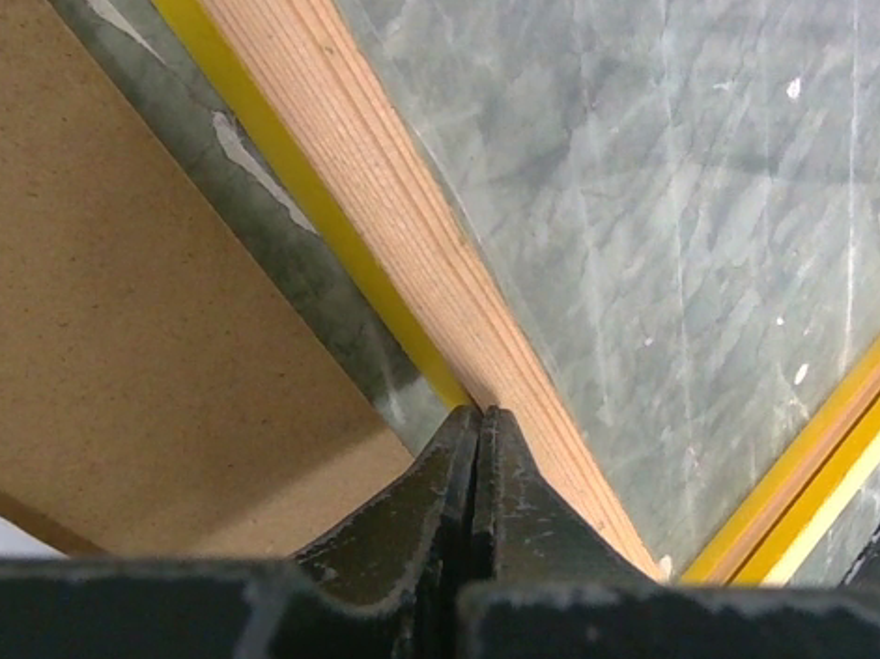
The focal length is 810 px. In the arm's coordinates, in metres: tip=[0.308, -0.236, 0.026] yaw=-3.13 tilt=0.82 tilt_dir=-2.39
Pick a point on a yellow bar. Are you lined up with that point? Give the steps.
Yellow bar: pixel (206, 40)
Going straight down, the gripper lands at: (437, 392)
Error right in the image ≈ -0.037 m
Error up in the image ≈ 0.066 m
Image right, in the arm's axes = (cos(yaw), sin(yaw)) = (cos(-3.13), sin(-3.13)) = (-1.000, -0.012)
Image up, in the arm's axes = (-sin(yaw), cos(yaw)) = (0.012, -1.000)
Move = error right · image right + error up · image up = -0.037 · (-1.000, -0.012) + 0.066 · (0.012, -1.000) = (0.038, -0.066) m
New position = tip + move = (0.308, -0.236) + (0.038, -0.066) = (0.346, -0.302) m
Length of the move = √(0.038² + (-0.066)²) = 0.076 m
Lined up (within 0.02 m)? 0.076 ≥ 0.02, so no
